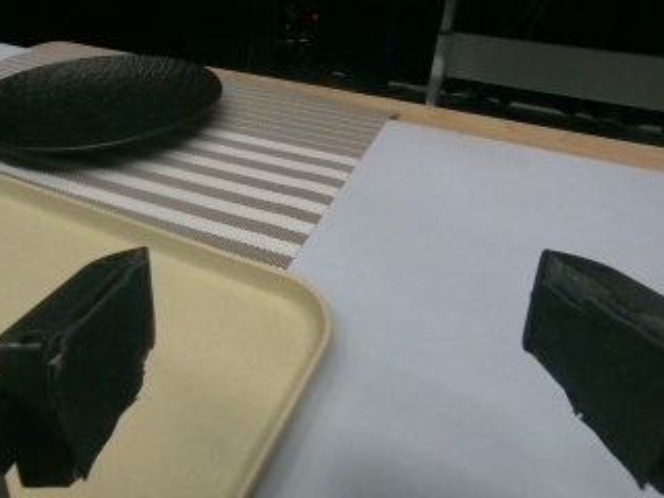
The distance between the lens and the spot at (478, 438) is 7.0 in.
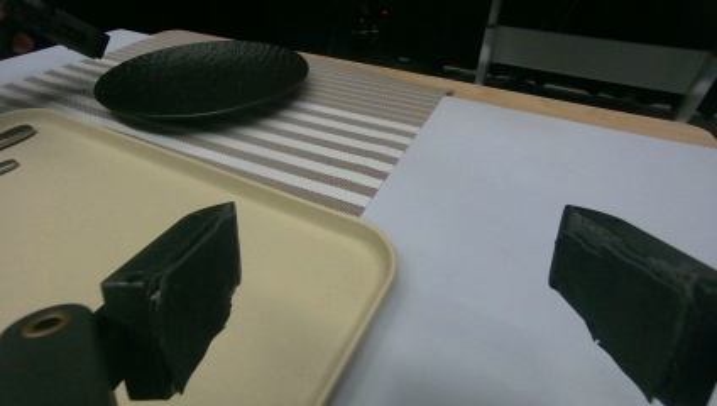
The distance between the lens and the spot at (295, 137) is 12.7 in.
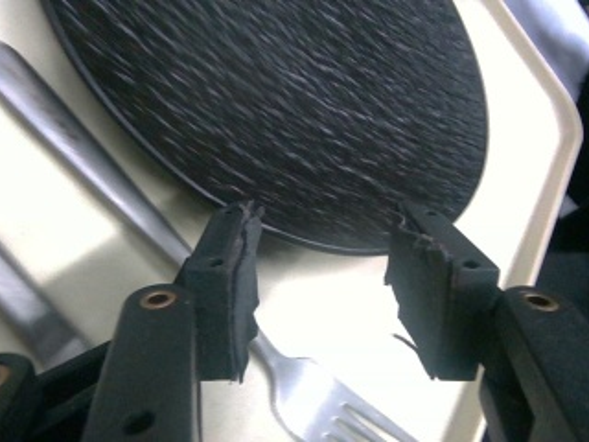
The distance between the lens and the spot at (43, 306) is 3.9 in.
